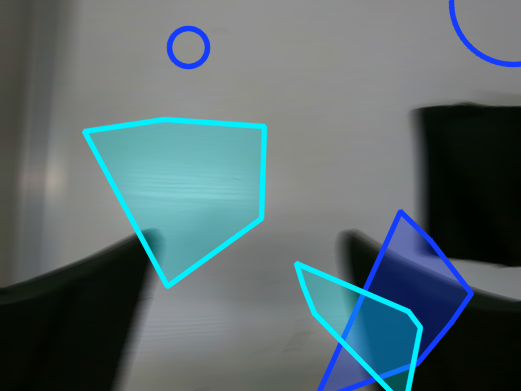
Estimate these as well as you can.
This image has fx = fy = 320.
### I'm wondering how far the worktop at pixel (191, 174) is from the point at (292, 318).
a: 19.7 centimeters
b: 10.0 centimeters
a

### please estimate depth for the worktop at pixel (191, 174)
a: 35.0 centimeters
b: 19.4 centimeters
a

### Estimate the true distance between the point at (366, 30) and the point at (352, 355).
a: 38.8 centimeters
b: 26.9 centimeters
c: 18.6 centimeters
a

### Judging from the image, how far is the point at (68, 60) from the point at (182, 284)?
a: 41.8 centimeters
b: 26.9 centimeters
b

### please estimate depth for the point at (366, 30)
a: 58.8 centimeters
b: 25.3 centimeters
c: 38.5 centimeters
c

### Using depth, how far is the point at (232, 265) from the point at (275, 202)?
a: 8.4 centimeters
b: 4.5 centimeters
a

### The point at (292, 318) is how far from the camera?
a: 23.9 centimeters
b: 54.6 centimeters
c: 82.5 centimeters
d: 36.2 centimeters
d

